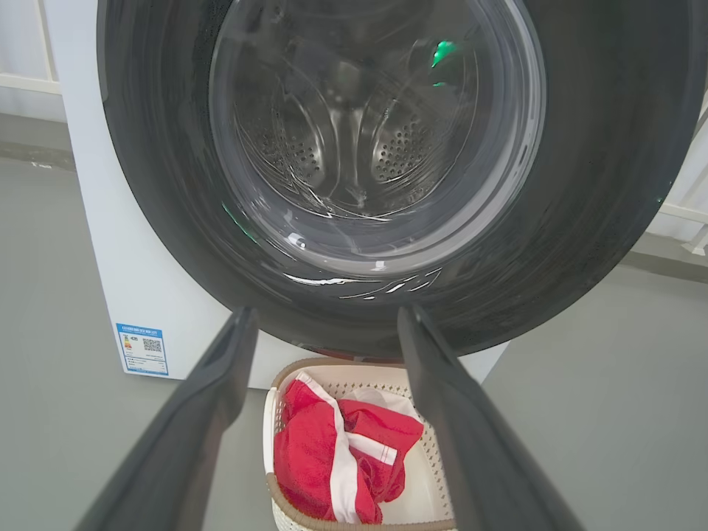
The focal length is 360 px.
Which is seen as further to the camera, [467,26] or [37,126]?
[37,126]

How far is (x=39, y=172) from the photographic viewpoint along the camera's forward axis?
1115 millimetres

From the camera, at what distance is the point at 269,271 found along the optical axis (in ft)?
1.457

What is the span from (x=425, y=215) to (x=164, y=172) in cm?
31.0

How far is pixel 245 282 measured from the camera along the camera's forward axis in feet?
1.465

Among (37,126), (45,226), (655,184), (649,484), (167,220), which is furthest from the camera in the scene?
(37,126)

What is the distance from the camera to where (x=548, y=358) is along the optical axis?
0.928 metres

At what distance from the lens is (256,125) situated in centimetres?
41.9

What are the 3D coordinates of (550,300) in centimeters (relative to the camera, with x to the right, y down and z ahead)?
(20.0, 3.6, 37.5)

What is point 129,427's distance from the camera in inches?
21.19

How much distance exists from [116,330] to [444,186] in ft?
1.737

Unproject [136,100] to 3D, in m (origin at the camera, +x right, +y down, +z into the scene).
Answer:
(-0.208, -0.159, 0.335)

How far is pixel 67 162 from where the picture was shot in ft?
3.736

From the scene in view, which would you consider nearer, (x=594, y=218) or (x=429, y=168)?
(x=594, y=218)

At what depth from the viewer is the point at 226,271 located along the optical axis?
1.437 ft

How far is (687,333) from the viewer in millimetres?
1181

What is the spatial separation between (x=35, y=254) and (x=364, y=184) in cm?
87.4

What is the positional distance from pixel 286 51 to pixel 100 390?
610 mm

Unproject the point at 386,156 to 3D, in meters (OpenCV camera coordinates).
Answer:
(0.039, -0.131, 0.445)

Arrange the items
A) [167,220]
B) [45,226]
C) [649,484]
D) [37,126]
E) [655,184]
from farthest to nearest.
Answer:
[37,126] → [45,226] → [649,484] → [167,220] → [655,184]

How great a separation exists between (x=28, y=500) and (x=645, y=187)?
0.786m

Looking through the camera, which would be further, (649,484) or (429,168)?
(649,484)

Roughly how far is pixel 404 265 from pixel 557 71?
0.801ft
